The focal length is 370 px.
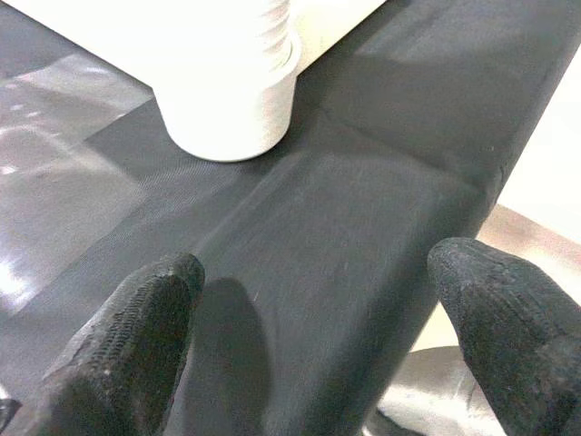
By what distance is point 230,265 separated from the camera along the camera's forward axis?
140mm

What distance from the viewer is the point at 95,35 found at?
0.190m

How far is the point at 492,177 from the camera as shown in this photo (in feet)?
0.565

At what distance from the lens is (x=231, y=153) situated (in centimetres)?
16.1

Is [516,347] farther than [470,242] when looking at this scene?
No

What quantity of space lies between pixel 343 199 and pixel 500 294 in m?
0.092

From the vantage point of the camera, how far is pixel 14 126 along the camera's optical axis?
177mm

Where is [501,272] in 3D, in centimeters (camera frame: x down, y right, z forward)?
(1.1, 4.2, 7.7)

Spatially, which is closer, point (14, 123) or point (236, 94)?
point (236, 94)

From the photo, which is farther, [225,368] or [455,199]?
[455,199]

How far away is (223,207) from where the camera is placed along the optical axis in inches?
6.08

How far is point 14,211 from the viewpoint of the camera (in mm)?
150

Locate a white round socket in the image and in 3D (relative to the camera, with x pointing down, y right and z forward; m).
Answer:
(231, 109), at (-0.041, -0.025, 0.139)

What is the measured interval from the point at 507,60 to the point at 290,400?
0.750ft

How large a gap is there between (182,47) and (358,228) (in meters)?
0.092

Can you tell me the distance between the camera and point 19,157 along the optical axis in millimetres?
166

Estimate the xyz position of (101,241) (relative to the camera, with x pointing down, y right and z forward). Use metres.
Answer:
(0.009, -0.077, 0.144)
